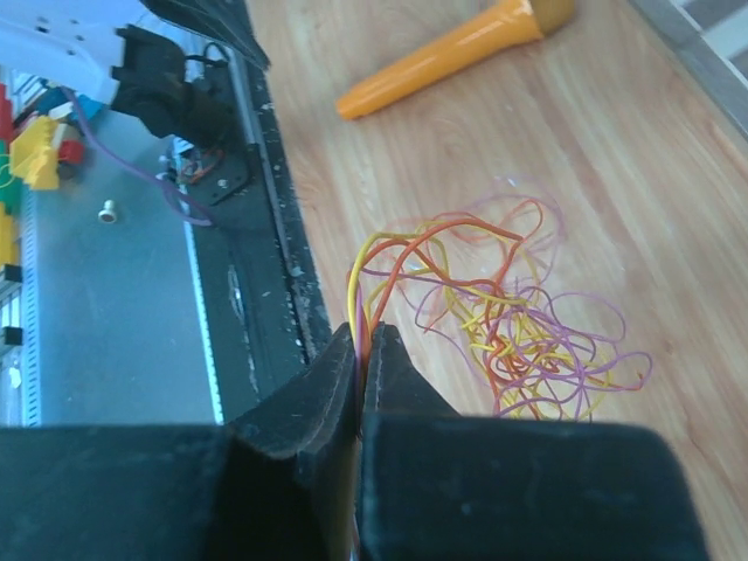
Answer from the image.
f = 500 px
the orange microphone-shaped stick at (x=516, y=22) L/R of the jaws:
right
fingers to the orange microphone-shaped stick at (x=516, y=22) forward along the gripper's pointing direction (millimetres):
348
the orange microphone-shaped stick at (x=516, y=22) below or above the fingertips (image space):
above
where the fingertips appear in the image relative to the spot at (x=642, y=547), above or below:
above
